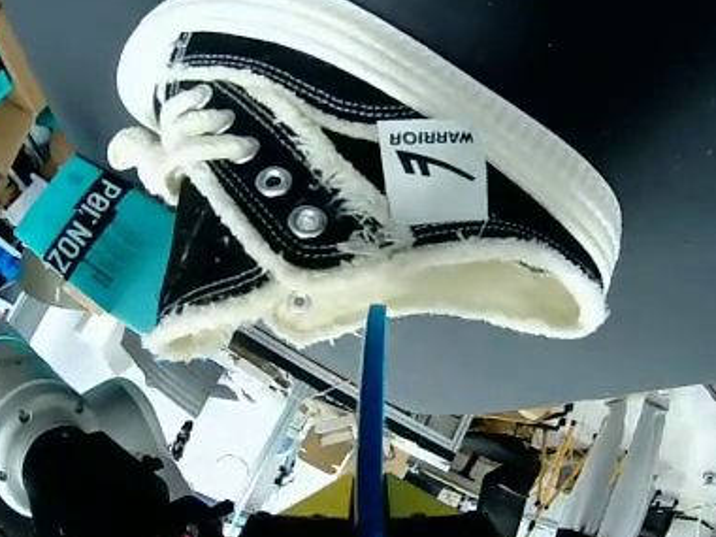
- What distance separates the surface at (451,426) from the camera (cm)? Roughly is fine.
- 139 cm
- Next: the teal box seen at (102,228) or the shoe seen at (357,162), which is closer to the camera?
- The shoe
- Of the surface at (178,298) and the surface at (91,285), which lies nearer to the camera?
- The surface at (178,298)
- Can you tell if the surface at (411,368) is closer to the camera than the surface at (313,119)? (yes/no)
- No
- What's the range from the camera to the surface at (630,519) (cm)? Roughly is fine.
- 114 cm
- How far off is the surface at (441,130) from whoever took this picture (cm)? Roughly is fine.
- 13 cm
